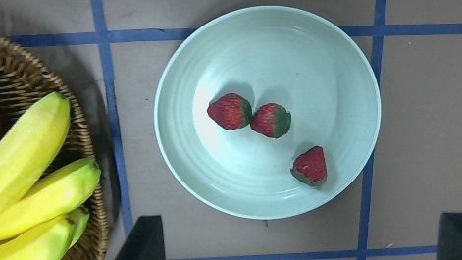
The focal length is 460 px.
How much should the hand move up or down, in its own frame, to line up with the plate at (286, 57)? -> up by 1.3 inches
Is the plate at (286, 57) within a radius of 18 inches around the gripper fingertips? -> yes
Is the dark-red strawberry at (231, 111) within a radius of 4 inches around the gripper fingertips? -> no
